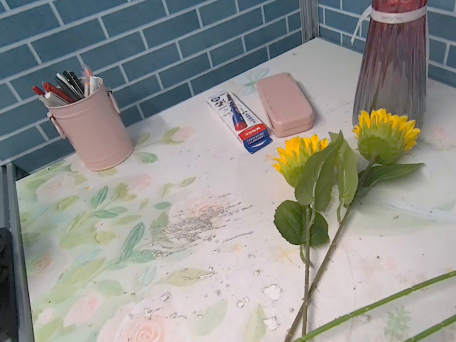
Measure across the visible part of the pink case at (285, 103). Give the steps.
Real size: about 7.3 cm
Edge pixels: (265, 111), (305, 97)
Size in pixels = sqrt((305 - 265)^2 + (111 - 97)^2) = 42 px
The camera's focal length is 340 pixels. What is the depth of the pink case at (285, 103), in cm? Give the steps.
Depth = focal length * real size / size in pixels = 340 * 7.3 / 42 = 59.1 cm
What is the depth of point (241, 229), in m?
0.442
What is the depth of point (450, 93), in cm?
56.7
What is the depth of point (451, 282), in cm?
34.8
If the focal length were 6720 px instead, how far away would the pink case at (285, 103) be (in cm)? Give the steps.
Depth = focal length * real size / size in pixels = 6720 * 7.3 / 42 = 1168.0 cm
